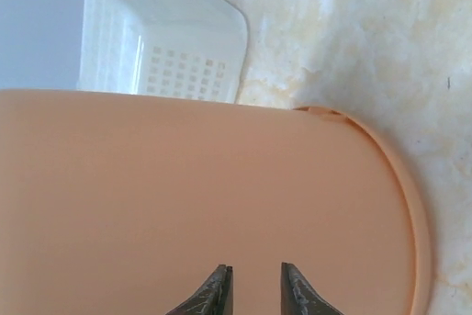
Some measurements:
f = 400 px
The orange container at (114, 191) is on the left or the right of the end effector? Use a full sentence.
With the gripper as reference, the orange container sits to the left.
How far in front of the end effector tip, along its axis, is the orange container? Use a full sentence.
Only counting the approach direction, the orange container is forward of the fingertip plane by 3.6 cm.
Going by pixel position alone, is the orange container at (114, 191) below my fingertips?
No.
